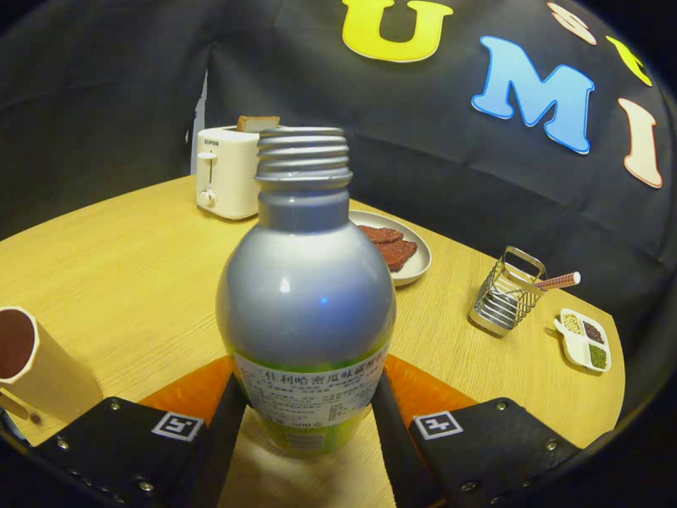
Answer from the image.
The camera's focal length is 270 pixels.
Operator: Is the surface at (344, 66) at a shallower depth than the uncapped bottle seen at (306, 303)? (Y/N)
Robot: N
